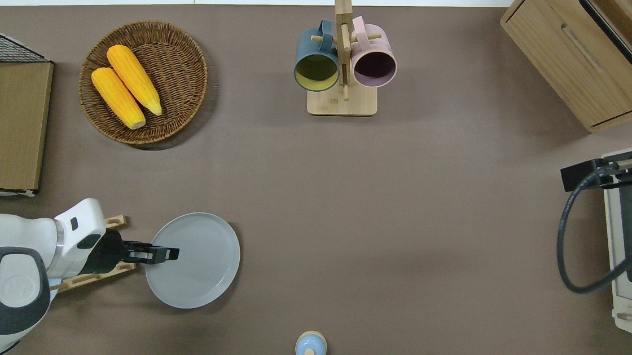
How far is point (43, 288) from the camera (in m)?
0.500
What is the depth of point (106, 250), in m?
0.623
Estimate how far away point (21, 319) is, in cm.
46.9
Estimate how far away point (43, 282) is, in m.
0.501
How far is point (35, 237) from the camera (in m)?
0.542
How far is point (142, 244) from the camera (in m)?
0.693
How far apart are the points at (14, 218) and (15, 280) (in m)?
0.103
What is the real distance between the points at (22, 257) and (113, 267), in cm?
15.3
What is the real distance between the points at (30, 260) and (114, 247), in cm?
13.3
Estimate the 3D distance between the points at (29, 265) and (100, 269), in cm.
13.2
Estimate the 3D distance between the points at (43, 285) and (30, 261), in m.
0.036
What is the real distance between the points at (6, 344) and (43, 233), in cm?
14.2
